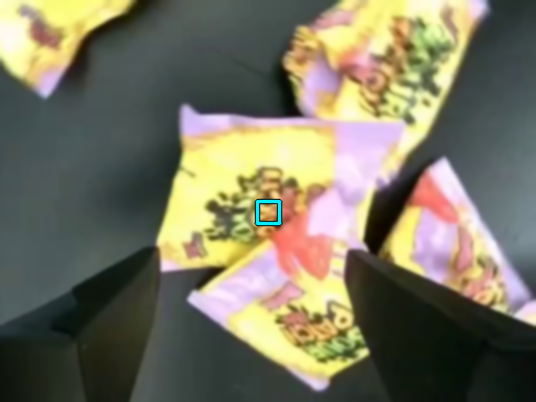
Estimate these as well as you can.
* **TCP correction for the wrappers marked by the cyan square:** Right 0.7 centimetres and up 0.7 centimetres.
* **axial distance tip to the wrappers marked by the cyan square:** 2.7 centimetres.
